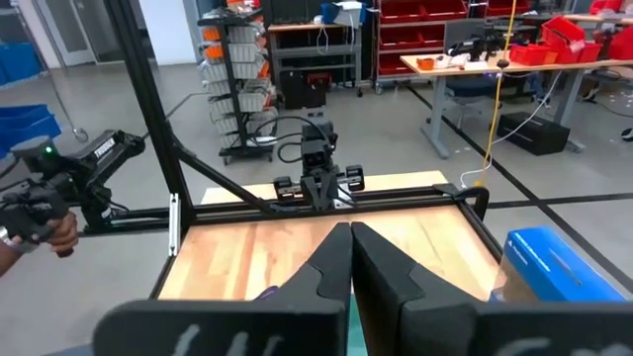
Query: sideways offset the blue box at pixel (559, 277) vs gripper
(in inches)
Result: 11.8 in right.
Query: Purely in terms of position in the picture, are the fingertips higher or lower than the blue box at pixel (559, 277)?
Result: In the picture, the fingertips appear higher than the blue box at pixel (559, 277).
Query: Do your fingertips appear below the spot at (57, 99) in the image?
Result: Yes.
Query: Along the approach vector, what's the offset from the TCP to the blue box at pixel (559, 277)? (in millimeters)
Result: 243 mm or so.
